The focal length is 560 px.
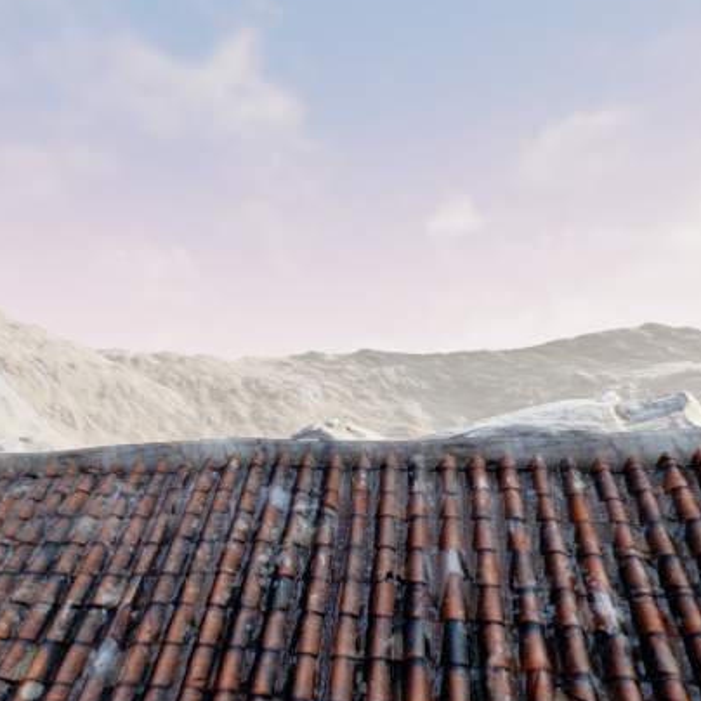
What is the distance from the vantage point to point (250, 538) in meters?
3.36

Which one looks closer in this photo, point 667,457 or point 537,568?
point 537,568

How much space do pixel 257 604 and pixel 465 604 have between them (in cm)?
113

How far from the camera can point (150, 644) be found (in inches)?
113

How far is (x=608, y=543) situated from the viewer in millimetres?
3070

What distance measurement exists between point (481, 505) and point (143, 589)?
209 centimetres

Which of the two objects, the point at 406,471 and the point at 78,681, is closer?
the point at 78,681

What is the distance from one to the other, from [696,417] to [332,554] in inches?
777

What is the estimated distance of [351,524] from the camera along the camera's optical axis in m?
3.31

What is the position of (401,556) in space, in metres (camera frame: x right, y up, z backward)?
(0.29, -1.21, -3.15)

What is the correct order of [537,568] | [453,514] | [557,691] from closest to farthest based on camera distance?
[557,691] < [537,568] < [453,514]

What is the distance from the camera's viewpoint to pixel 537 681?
8.12ft

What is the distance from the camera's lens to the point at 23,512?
3783 mm

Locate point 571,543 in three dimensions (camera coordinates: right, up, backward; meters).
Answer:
(1.23, -1.10, -3.09)

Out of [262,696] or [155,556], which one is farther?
[155,556]

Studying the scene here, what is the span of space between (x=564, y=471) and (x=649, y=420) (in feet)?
59.6

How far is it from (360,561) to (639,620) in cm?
143

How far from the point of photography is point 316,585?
300 cm

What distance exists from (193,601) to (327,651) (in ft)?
2.74

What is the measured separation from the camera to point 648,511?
315 centimetres

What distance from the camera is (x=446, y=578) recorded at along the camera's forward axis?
295 centimetres

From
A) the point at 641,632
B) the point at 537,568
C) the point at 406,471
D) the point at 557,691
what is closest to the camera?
the point at 557,691

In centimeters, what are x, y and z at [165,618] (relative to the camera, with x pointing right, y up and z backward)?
(-105, -154, -300)
